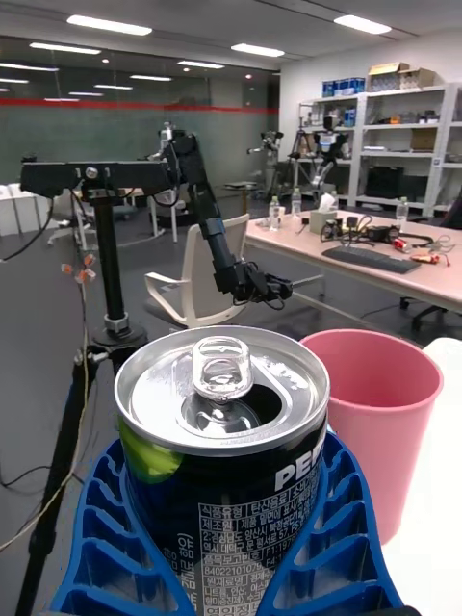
Which has the larger distance to the camera, the pink bin at (379, 424) or the spot at (278, 176)?
Answer: spot at (278, 176)
Which is at a greater distance from the camera, the spot at (293, 337) or the spot at (49, 236)?
Answer: spot at (49, 236)
Camera distance of the spot at (302, 146) in meters? Number only.
Answer: 6.73
Estimate depth: the spot at (441, 79). Use meters. Number only.
Answer: 6.10
Looking at this photo, what's the depth of the spot at (431, 308) in meters? Number only.
Answer: 2.83
